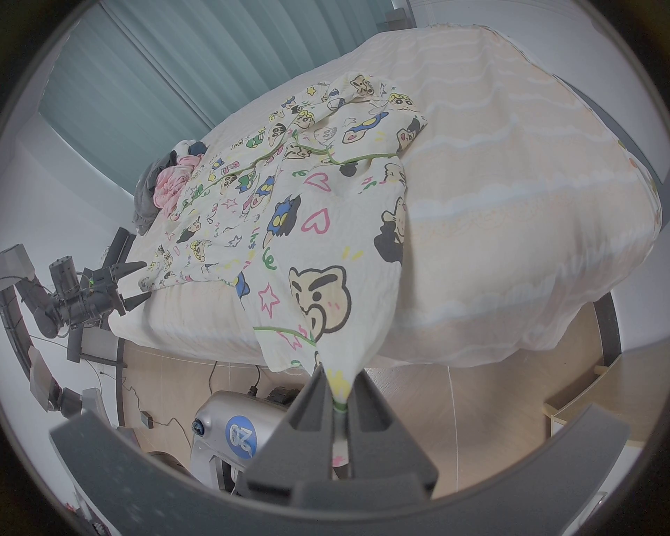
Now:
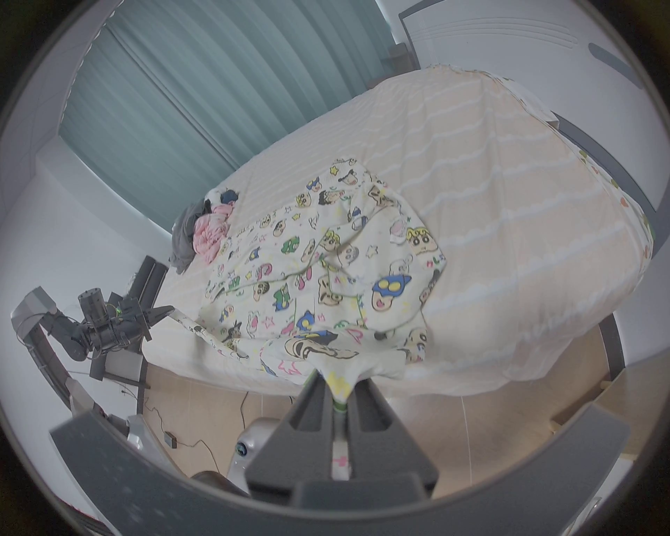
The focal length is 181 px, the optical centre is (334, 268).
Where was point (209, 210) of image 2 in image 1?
[175, 162]
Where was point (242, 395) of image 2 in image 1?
[211, 367]
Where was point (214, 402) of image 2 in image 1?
[184, 377]
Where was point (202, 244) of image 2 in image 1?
[162, 195]
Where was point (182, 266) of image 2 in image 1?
[144, 226]
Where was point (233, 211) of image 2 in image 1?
[201, 162]
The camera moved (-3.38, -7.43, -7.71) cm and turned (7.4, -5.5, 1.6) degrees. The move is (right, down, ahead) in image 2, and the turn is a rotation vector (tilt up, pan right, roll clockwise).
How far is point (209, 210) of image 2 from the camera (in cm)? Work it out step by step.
Same point in image 1: (175, 162)
Lens distortion: too large to triangulate
Depth by eye ≈ 69.9 cm
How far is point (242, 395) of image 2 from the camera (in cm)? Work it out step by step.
Same point in image 1: (211, 367)
Lens distortion: too large to triangulate
Depth by eye ≈ 73.6 cm
